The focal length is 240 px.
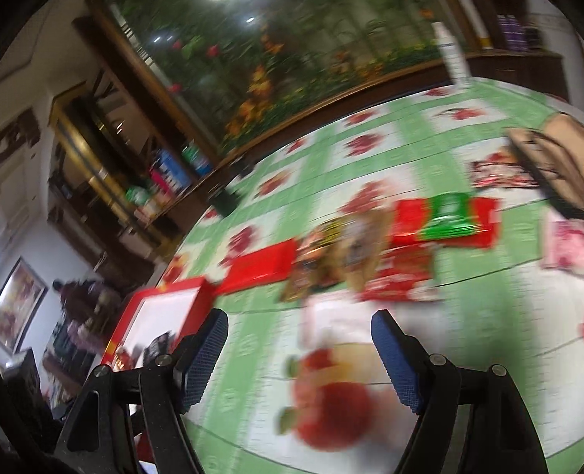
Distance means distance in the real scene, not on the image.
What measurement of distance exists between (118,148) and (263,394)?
256.3cm

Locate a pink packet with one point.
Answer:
(573,246)

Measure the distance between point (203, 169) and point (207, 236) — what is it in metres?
1.255

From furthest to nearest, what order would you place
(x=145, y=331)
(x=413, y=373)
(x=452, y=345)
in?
(x=145, y=331) → (x=452, y=345) → (x=413, y=373)

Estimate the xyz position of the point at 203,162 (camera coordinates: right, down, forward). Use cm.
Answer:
(-62.9, -53.6, 154.4)

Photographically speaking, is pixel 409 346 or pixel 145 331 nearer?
pixel 409 346

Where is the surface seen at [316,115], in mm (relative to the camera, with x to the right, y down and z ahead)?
(129, -664, 1169)

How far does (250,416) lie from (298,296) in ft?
0.364

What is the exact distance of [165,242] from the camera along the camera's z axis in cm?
215.9

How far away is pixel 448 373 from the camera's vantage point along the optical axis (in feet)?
0.187

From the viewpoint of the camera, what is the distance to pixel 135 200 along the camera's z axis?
5.886 feet

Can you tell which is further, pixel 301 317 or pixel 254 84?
pixel 254 84

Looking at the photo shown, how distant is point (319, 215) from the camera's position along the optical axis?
0.988 ft

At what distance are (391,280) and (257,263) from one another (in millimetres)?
172

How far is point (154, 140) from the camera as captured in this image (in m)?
1.709

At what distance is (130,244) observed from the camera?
3393mm

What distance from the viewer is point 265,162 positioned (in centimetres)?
68.2

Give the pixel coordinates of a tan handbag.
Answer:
(561,166)

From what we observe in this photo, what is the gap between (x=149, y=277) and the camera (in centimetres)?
345.2
